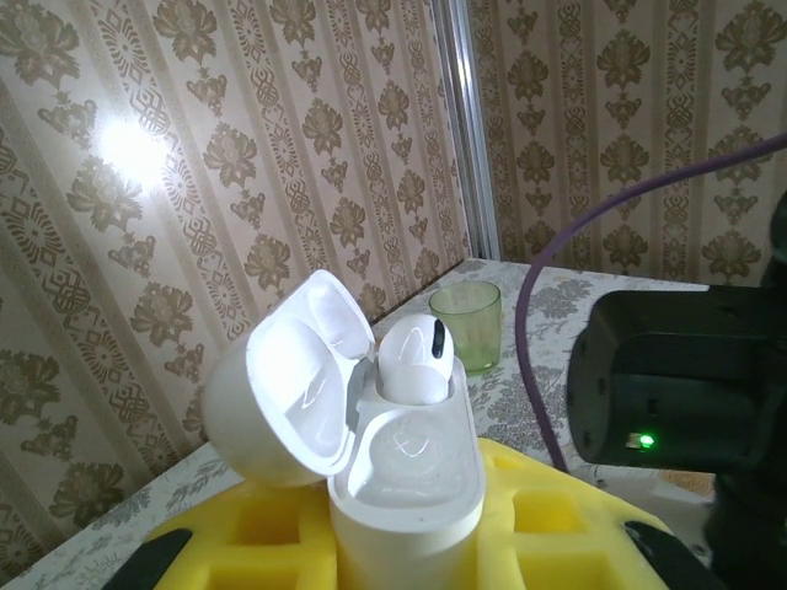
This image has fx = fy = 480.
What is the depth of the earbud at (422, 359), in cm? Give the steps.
Real span ~ 1.4 cm
Opposite edges: (378, 359), (453, 359)
Apparent span = 453 - 378 = 75 px
Depth = focal length * real span / apparent span = 480 * 1.4 / 75 = 9.0 cm
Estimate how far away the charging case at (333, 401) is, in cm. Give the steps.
Real span ~ 3.8 cm
Opposite edges: (260, 323), (469, 545)
Apparent span = sqrt((469 - 260)**2 + (545 - 323)**2) = 305 px
Depth = focal length * real span / apparent span = 480 * 3.8 / 305 = 6.0 cm
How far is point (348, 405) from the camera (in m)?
0.076
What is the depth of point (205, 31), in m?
0.512
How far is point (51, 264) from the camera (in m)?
0.443
